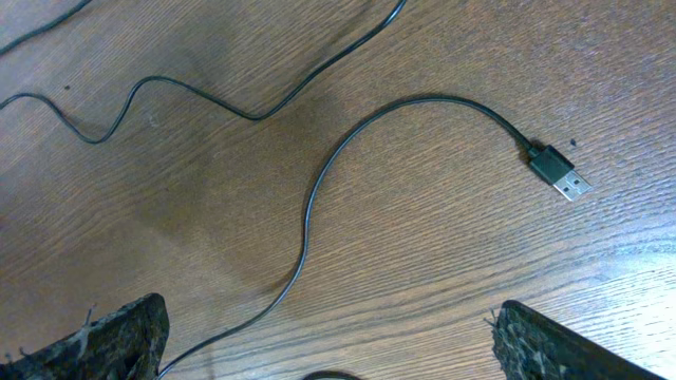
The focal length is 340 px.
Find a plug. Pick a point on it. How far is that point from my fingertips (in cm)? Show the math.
Where the fingertips would meet: pixel (334, 315), depth ≈ 9.5 cm
Plug: pixel (552, 167), depth ≈ 17.8 cm
Ahead = object depth − fingertip depth = 17.8 − 9.5 = 8.3 cm
Right of the fingertips ≈ 11.4 cm
Down from the fingertips ≈ -4.6 cm
Total distance = √(ahead² + right² + down²) = √(8.3² + 11.4² + (-4.6)²) = 14.8 cm
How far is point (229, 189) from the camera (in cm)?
25.6
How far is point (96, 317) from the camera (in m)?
0.321
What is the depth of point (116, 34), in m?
0.280
